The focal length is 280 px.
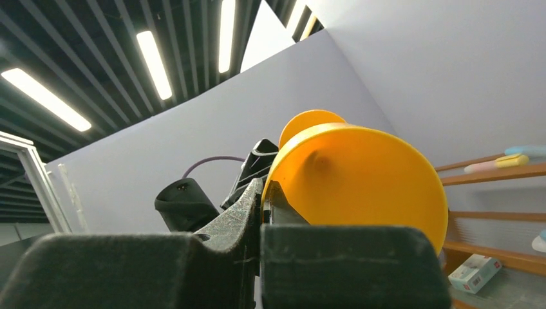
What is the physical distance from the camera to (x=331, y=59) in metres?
1.008

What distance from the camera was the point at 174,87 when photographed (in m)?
3.309

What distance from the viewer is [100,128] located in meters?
3.138

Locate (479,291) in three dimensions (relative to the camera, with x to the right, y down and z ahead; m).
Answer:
(0.470, 0.324, 0.645)

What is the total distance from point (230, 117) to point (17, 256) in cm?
78.5

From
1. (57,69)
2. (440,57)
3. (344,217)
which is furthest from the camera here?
(57,69)

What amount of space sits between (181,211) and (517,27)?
0.650 meters

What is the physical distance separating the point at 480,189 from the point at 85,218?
1131 millimetres

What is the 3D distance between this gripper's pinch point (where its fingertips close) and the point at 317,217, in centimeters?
4.0

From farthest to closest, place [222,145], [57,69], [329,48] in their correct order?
[57,69], [329,48], [222,145]

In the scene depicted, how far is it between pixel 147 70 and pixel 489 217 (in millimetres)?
2915

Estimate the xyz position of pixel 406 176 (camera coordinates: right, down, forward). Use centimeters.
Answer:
(6.6, 1.2, 14.3)

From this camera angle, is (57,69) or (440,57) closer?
(440,57)

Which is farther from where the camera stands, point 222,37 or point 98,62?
point 222,37

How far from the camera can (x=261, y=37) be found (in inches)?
55.21

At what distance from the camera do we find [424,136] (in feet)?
2.787

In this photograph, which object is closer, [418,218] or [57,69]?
[418,218]

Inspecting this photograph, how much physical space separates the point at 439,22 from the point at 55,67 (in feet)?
8.840

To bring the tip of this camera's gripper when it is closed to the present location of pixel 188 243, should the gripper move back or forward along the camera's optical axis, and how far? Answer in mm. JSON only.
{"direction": "back", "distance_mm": 115}

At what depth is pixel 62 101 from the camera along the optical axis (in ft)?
7.941

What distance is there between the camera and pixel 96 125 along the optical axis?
3.043m

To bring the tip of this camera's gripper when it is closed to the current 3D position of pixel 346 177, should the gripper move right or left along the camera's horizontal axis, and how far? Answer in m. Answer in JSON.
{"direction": "right", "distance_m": 0.047}

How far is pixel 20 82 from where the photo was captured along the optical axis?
2.038 metres

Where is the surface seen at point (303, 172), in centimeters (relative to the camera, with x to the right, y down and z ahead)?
(1.6, 1.2, 17.3)

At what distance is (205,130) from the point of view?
0.928m

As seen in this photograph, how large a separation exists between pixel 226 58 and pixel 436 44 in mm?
2889

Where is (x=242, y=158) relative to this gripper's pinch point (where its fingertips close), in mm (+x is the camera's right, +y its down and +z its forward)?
(-110, -3, 759)
